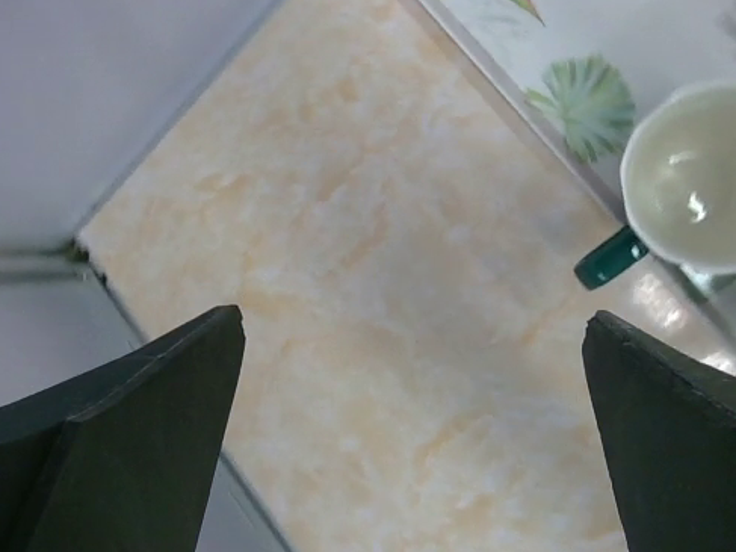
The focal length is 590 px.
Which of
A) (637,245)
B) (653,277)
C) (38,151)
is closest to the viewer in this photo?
(637,245)

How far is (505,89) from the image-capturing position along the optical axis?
1.270ft

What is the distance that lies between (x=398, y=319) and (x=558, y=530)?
0.177 meters

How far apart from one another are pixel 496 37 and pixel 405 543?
1.185 ft

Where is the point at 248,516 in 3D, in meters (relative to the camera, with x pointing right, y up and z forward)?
(-0.097, -0.196, 0.497)

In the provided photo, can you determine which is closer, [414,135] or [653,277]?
[653,277]

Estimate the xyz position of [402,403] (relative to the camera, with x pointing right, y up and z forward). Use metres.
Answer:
(0.025, -0.091, 0.427)

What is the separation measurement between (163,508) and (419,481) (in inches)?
13.40

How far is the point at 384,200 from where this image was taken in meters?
0.426

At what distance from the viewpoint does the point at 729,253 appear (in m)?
0.250

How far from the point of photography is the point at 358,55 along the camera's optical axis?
1.406 ft

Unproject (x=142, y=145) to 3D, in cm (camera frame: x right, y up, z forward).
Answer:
(-18.7, 10.9, 50.0)

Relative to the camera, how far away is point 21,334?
1.589ft

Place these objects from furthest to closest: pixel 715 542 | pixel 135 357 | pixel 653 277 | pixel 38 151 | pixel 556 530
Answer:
pixel 38 151, pixel 556 530, pixel 653 277, pixel 135 357, pixel 715 542

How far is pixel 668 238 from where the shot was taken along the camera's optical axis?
0.260 m

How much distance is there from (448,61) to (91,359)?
38.4 centimetres

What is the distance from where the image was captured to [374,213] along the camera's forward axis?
42.9cm

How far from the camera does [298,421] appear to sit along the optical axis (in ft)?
1.500

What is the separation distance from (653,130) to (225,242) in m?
0.327

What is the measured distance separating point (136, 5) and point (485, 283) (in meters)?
0.298

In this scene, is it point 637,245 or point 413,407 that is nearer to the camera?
point 637,245

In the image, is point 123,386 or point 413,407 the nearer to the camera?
point 123,386

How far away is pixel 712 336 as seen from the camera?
35.3 cm
